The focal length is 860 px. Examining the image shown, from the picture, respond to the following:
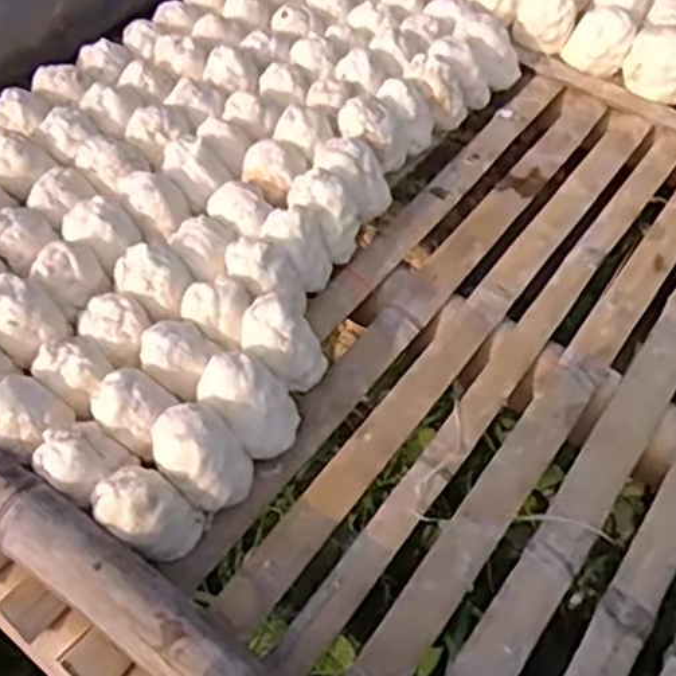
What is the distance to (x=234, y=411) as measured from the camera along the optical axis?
29.38 inches

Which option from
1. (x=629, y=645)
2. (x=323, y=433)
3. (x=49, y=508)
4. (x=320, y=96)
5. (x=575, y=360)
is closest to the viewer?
(x=49, y=508)

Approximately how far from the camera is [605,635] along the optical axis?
0.749 metres

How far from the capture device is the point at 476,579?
0.753 meters

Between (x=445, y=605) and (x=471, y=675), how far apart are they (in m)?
0.053

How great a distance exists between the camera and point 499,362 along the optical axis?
2.940 ft

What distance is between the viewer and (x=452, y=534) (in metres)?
0.763

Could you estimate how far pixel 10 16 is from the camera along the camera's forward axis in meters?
0.934

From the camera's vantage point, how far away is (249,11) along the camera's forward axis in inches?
42.74

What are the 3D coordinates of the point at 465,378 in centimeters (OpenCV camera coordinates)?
(12.3, 3.7, 87.9)

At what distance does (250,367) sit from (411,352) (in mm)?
204

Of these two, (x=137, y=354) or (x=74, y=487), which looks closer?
(x=74, y=487)

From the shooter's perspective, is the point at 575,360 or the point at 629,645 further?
the point at 575,360

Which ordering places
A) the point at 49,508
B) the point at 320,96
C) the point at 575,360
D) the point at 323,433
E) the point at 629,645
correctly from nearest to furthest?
the point at 49,508
the point at 629,645
the point at 323,433
the point at 575,360
the point at 320,96

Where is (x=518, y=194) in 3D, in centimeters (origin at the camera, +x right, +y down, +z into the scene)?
(21.2, -17.4, 105.1)

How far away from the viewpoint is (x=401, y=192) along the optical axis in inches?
40.88

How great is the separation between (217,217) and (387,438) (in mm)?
285

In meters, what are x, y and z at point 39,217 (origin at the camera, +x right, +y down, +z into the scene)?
(-0.302, -0.122, 0.835)

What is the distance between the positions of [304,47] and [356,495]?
0.577 meters

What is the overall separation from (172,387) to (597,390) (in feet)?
1.367

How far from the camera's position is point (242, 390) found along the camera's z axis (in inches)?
29.29

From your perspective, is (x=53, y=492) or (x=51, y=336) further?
(x=51, y=336)

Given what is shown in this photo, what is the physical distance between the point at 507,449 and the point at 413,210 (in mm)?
325
